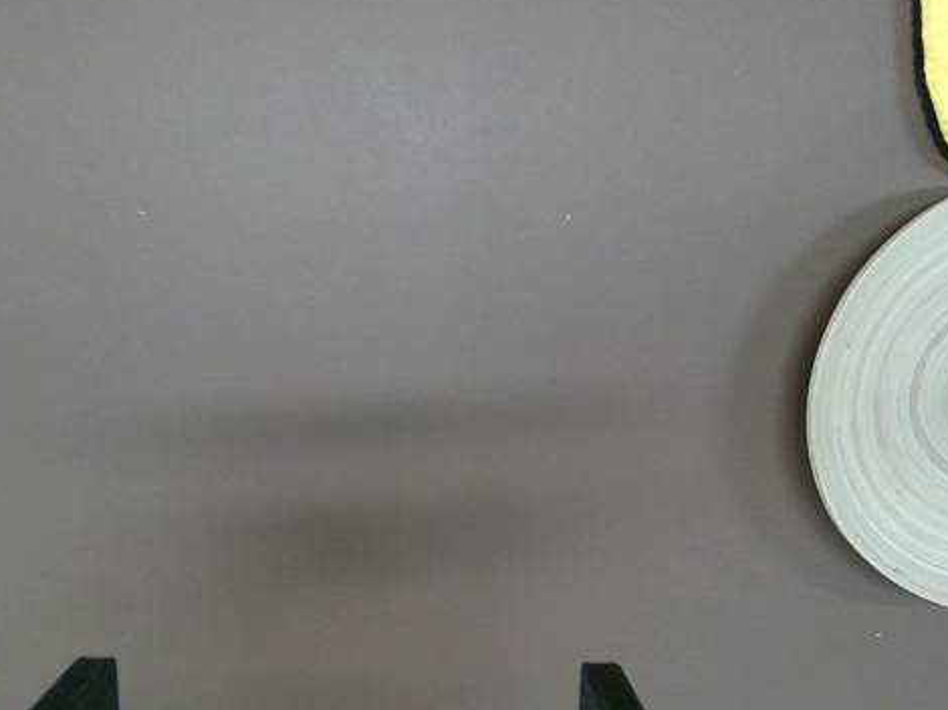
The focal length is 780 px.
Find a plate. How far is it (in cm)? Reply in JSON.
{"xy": [926, 372], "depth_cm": 52.3}
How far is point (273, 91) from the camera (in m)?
0.50
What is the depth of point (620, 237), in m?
0.52
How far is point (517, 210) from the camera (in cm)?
51.6
